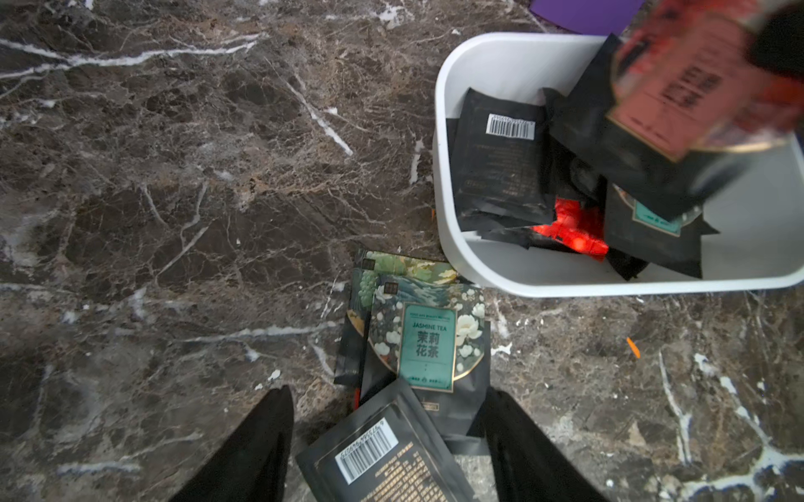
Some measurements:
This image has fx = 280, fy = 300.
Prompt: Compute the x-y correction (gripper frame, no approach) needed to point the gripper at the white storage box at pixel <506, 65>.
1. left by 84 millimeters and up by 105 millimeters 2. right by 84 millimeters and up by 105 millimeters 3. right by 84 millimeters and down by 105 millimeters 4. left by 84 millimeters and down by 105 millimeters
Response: 2.

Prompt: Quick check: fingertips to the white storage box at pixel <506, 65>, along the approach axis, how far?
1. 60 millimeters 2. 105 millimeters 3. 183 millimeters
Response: 3.

